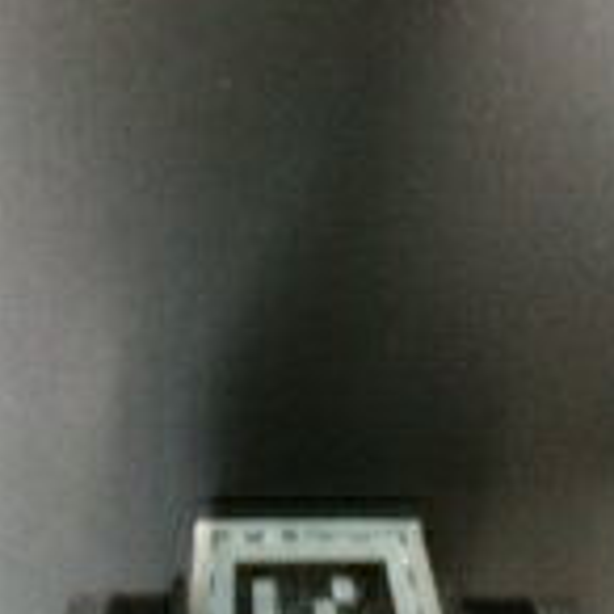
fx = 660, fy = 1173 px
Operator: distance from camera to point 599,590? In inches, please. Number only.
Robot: 3.8
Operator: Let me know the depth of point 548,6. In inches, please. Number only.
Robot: 3.1
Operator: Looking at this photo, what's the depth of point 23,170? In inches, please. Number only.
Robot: 3.1
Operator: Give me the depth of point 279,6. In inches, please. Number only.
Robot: 3.0
